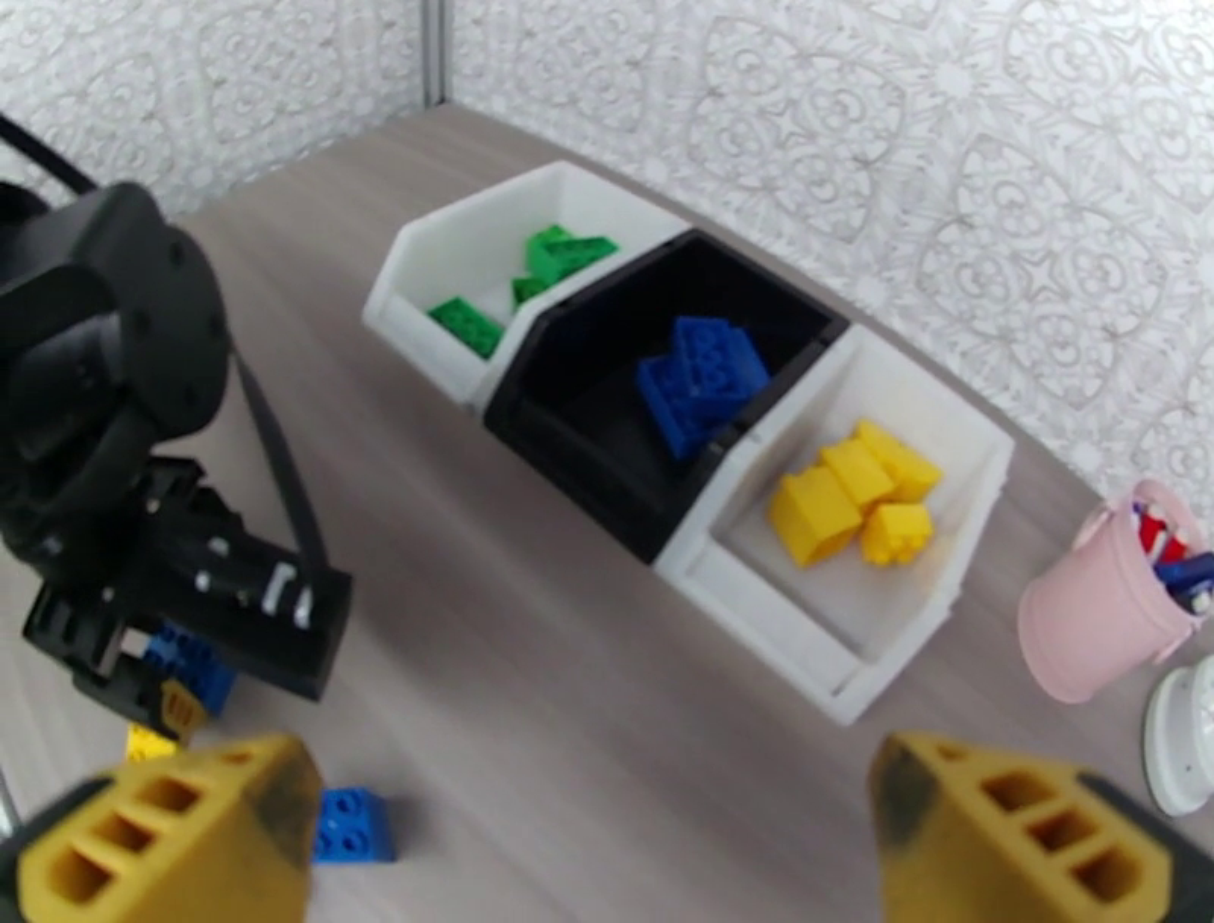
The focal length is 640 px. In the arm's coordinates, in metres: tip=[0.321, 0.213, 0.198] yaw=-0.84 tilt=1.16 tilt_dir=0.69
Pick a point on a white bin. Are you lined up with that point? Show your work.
White bin: at (410, 281)
Spot straight below the gripper: (571, 854)
Gap right in the picture: about -0.114 m
Gap up in the picture: about 0.317 m
Picture right, in the arm's axes = (cos(yaw), sin(yaw)) = (cos(-0.84), sin(-0.84)) = (0.667, -0.745)
Picture up, in the arm's axes = (-sin(yaw), cos(yaw)) = (0.745, 0.667)
Move = gap right * picture right + gap up * picture up = -0.114 * (0.667, -0.745) + 0.317 * (0.745, 0.667) = (0.160, 0.296) m
Goal = tip + move = (0.321, 0.213) + (0.160, 0.296) = (0.481, 0.509) m
Distance to move = sqrt(0.160^2 + 0.296^2) = 0.336 m
Lined up (within 0.02 m)? 0.336 >= 0.02, so no
